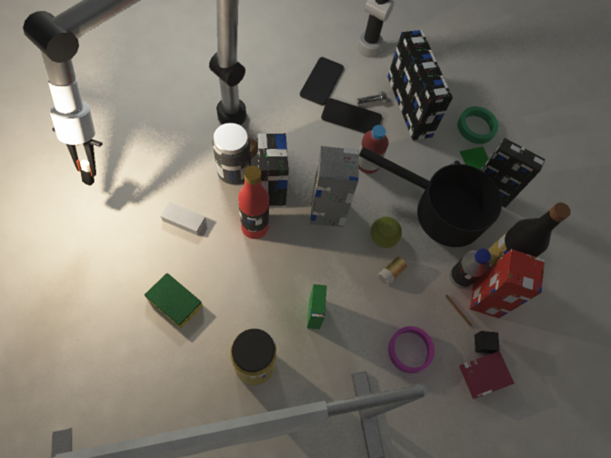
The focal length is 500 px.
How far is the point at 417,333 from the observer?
1026 millimetres

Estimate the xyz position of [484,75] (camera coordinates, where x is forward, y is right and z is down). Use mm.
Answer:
(1358, 499, -428)

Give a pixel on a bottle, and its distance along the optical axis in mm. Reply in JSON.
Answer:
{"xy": [375, 145], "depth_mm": 1103}

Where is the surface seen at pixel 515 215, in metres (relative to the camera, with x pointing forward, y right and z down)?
(1.176, 0.512, -0.032)

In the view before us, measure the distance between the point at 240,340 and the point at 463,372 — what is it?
0.47 meters

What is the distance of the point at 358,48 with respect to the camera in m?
1.35

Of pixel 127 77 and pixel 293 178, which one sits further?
pixel 127 77

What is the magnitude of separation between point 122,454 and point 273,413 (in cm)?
16.8

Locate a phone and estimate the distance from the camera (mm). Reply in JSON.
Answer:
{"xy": [350, 115], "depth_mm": 1253}

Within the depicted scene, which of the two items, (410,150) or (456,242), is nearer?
(456,242)

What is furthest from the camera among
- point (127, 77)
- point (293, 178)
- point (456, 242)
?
point (127, 77)

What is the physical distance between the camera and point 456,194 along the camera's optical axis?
46.61 inches

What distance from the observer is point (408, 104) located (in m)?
1.23

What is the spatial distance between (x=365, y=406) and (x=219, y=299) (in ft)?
1.67

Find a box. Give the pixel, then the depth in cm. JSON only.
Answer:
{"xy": [274, 167], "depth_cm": 99.1}

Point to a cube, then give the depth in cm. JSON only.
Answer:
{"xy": [486, 342], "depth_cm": 100.2}

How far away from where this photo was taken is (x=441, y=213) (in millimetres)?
1160

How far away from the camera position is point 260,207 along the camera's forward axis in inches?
38.46

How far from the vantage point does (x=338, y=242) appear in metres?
1.11

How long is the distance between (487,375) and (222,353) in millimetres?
534

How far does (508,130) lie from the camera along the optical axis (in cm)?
128.4
